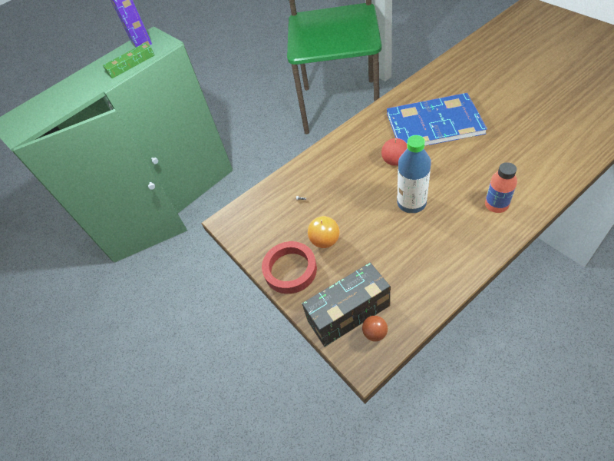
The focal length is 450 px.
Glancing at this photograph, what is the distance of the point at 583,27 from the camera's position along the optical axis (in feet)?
3.927

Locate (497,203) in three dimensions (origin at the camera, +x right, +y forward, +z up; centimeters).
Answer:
(36.7, 87.3, 5.1)

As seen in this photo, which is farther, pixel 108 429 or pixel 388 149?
pixel 108 429

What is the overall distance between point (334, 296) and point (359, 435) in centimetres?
99.4

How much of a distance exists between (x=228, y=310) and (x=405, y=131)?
116.5 cm

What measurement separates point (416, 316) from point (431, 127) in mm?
467

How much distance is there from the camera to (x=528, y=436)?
1.473 m

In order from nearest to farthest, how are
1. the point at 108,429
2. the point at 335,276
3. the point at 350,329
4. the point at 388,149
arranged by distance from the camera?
the point at 350,329 < the point at 335,276 < the point at 388,149 < the point at 108,429

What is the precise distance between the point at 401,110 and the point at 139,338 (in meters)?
1.421

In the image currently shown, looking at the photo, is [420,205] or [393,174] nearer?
[420,205]

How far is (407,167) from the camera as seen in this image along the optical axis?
32.61 inches

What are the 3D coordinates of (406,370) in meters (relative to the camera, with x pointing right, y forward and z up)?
(0.361, 1.650, -0.509)

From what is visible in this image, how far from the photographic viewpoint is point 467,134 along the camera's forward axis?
3.338 ft

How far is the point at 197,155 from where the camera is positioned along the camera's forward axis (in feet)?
7.061

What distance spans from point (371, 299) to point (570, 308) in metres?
1.308

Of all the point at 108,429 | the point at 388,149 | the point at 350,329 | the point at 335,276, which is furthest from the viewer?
the point at 108,429

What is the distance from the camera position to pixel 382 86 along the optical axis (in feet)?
8.577

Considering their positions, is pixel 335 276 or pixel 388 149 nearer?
pixel 335 276

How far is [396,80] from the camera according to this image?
8.626 ft

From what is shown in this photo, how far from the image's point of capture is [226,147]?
2.495 metres

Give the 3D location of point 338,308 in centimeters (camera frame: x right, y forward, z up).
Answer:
(5.1, 74.0, -12.7)

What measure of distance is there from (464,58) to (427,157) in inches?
20.66

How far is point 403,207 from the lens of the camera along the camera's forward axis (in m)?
0.918
